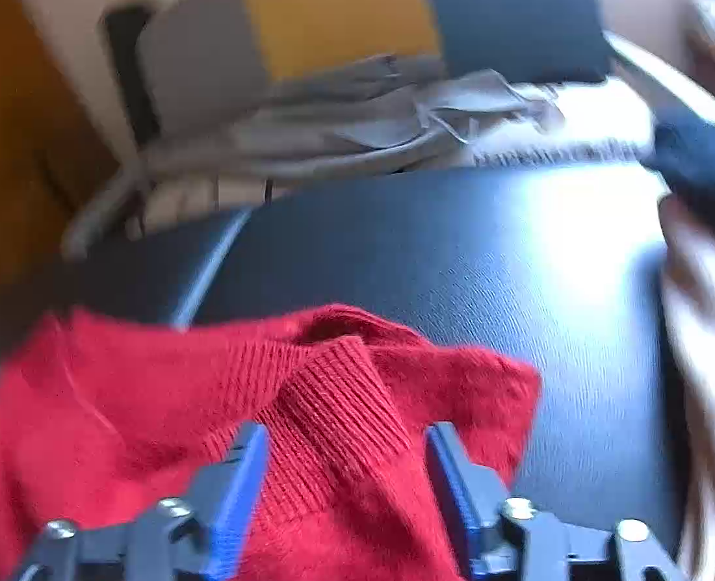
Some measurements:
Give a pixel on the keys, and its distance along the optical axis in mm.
I don't see any keys in this image.
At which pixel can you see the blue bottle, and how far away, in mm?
The camera can't see the blue bottle from here.
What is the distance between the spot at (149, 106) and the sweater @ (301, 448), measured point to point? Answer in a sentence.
Between the spot at (149, 106) and the sweater @ (301, 448), the distance is 1145 mm.
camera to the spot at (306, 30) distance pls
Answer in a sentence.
The depth at the spot at (306, 30) is 733 mm.
